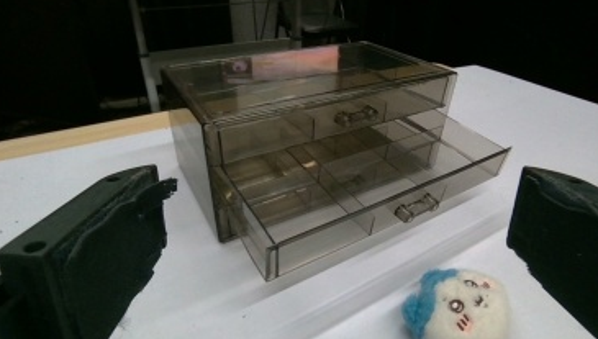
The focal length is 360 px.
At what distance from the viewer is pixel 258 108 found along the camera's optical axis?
0.25 metres

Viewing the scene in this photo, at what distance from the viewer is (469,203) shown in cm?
32.1

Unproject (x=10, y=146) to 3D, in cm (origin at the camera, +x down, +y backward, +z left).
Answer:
(-2.7, -42.9, 33.9)

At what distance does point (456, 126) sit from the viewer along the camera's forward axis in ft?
1.07

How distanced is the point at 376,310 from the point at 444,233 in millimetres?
100

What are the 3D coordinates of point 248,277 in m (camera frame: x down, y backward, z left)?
(0.075, -0.248, 0.035)

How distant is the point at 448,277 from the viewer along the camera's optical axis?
213 mm

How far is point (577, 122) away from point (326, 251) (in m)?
0.47

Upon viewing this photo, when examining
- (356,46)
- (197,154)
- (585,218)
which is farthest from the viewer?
(356,46)

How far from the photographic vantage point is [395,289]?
24.0 cm

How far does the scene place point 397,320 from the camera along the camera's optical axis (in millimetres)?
221

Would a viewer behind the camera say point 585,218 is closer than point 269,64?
Yes

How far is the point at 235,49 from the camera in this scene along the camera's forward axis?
160.0 centimetres

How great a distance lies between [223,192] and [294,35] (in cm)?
175.3

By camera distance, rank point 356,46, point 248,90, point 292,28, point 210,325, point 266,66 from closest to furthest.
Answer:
point 210,325, point 248,90, point 266,66, point 356,46, point 292,28

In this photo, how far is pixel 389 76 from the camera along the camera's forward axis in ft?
1.08

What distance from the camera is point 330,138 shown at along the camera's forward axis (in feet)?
0.96

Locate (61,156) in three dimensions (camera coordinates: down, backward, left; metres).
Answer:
(-0.014, -0.383, 0.250)

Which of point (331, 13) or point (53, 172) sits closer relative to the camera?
point (53, 172)

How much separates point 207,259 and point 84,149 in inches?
8.98

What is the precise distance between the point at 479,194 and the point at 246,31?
2067 millimetres

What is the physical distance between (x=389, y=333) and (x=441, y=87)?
8.46 inches

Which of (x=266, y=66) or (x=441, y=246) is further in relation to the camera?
(x=266, y=66)
